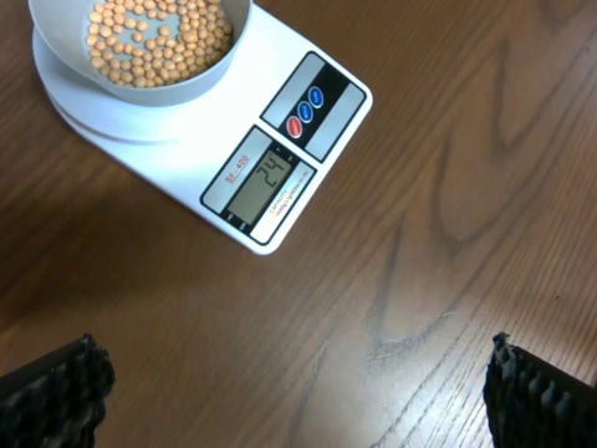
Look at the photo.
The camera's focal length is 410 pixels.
From where this photo was taken, how far away is the spot at (134, 423) (millimetres)?

260 millimetres

Under 90 millimetres from the camera, the bowl at (66, 57)? (yes/no)

No

The spot at (65, 304) nearer to the lens than the spot at (527, 50)? (yes/no)

Yes

